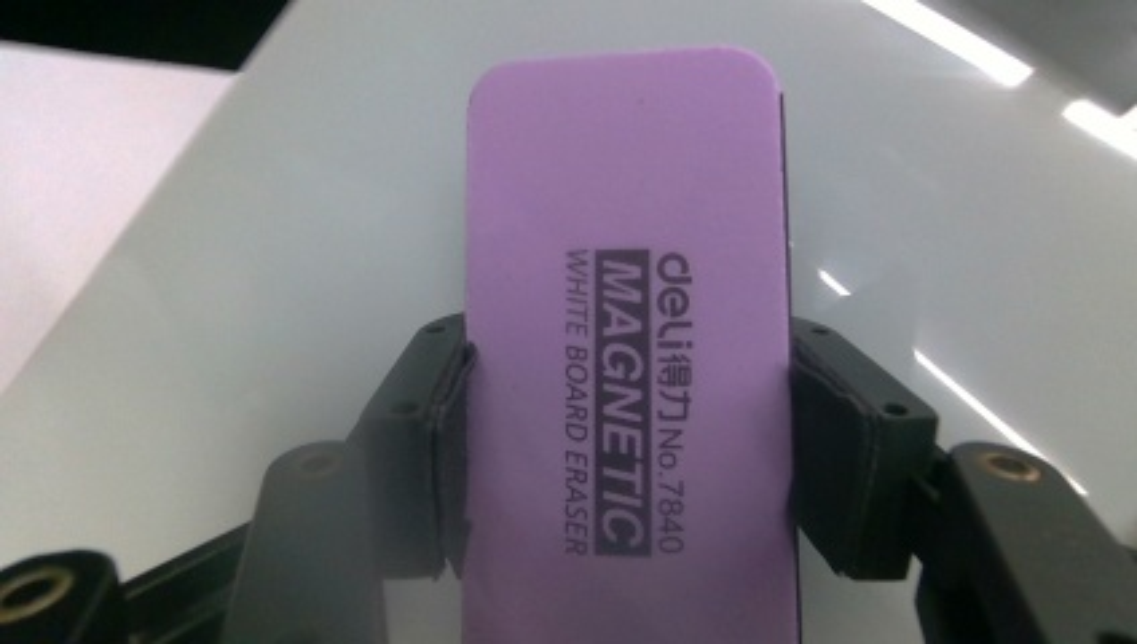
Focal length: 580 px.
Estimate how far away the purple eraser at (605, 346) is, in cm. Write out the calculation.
Physical size ~ 4.2 cm
Edge pixels: (478, 346), (787, 346)
Size in the image = 787 - 478 = 309 px
Distance = focal length * physical size / size in the image = 580 * 4.2 / 309 = 7.9 cm
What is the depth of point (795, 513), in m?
0.077
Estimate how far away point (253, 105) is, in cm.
16.8
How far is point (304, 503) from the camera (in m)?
0.061
